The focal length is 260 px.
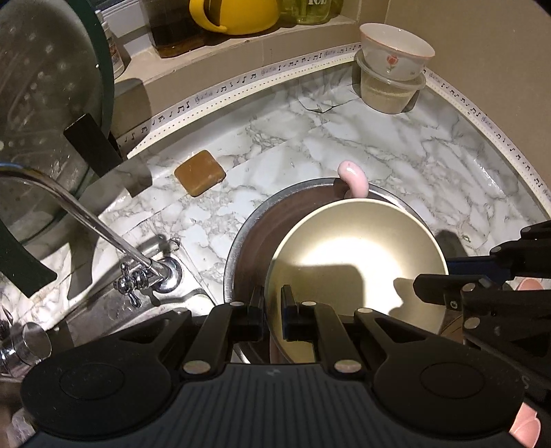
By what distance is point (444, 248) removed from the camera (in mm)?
256

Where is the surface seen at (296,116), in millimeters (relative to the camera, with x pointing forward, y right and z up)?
(348, 34, 163)

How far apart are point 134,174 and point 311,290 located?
9.93 inches

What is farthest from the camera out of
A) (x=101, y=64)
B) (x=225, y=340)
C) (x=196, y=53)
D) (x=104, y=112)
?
(x=196, y=53)

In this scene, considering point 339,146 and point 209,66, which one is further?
point 339,146

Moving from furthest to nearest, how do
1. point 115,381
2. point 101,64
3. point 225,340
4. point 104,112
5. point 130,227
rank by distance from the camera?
point 130,227 → point 104,112 → point 101,64 → point 225,340 → point 115,381

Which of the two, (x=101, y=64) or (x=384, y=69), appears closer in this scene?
(x=101, y=64)

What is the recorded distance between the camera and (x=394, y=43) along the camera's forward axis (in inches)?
11.63

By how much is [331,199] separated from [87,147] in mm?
233

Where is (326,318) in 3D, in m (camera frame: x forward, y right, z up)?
(0.092, 0.020, -0.034)

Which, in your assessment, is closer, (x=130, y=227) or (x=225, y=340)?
(x=225, y=340)

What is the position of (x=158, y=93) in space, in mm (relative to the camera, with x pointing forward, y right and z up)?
(234, -124, 147)

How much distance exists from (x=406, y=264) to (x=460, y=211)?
199 mm

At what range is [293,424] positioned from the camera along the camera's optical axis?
4.1 centimetres

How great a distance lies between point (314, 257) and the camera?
6.82 inches

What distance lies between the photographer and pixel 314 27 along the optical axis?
0.269 metres

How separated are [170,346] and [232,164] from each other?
26.7 cm

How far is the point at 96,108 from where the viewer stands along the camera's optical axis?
0.172m

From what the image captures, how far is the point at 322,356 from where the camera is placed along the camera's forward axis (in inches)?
2.59

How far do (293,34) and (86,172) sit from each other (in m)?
0.299

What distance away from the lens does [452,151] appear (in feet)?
1.065

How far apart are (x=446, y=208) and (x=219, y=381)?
33.5 cm

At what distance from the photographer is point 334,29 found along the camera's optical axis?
28.6cm
